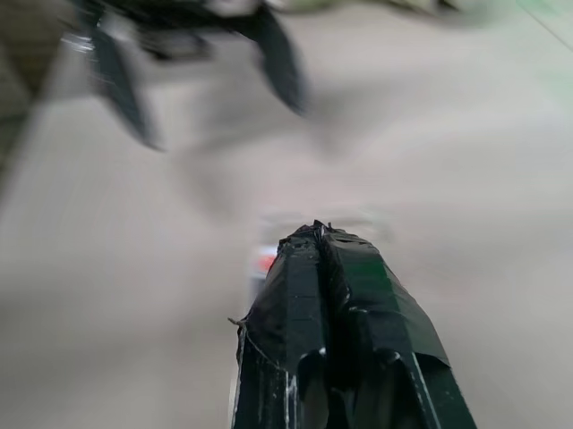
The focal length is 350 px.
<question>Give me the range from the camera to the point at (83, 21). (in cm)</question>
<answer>16.6 cm.</answer>
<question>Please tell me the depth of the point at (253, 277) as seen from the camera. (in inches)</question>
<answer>6.2 in.</answer>
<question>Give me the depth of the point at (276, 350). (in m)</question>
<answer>0.056 m.</answer>
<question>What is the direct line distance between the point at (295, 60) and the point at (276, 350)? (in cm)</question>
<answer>16.8 cm.</answer>
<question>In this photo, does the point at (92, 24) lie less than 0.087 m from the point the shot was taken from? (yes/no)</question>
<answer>No.</answer>
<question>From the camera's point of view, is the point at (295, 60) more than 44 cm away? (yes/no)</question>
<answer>No.</answer>
